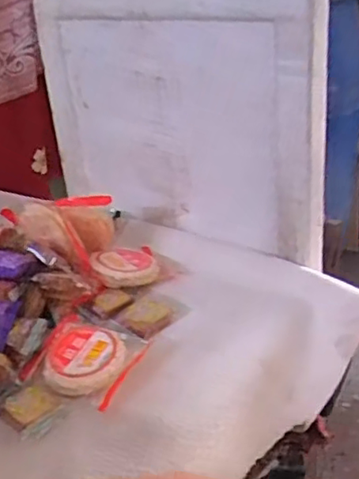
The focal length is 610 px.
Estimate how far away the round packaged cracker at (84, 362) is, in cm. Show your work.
Opposite edges: (19, 379), (149, 342)
Real size ~ 13.2 cm
Size in pixels = sqrt((149 - 19)**2 + (379 - 342)**2) = 135 px
Distance from the camera = focal length * real size / size in pixels = 610 * 13.2 / 135 = 59.6 cm
